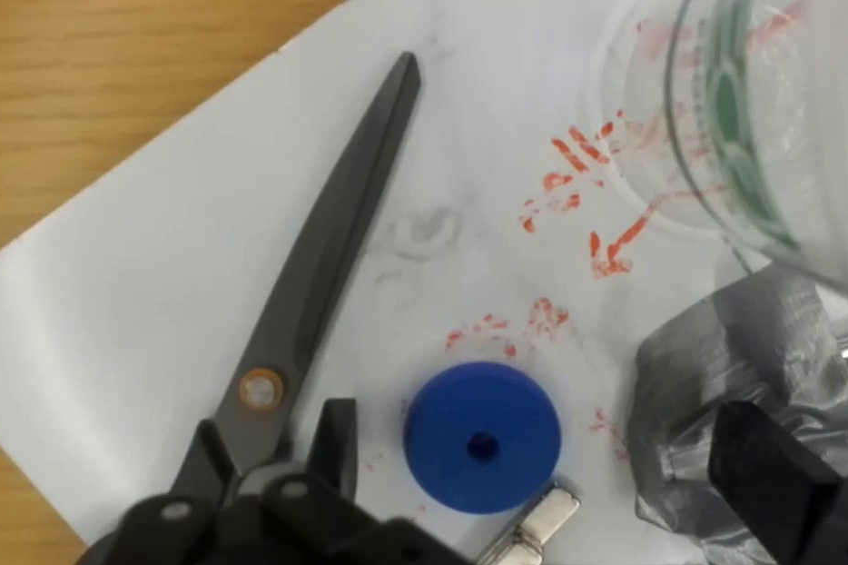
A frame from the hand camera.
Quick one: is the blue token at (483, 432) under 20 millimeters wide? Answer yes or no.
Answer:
no
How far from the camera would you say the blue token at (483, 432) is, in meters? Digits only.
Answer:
0.160
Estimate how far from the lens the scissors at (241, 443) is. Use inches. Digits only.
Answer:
6.3
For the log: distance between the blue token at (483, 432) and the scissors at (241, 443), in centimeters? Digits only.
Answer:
5.8
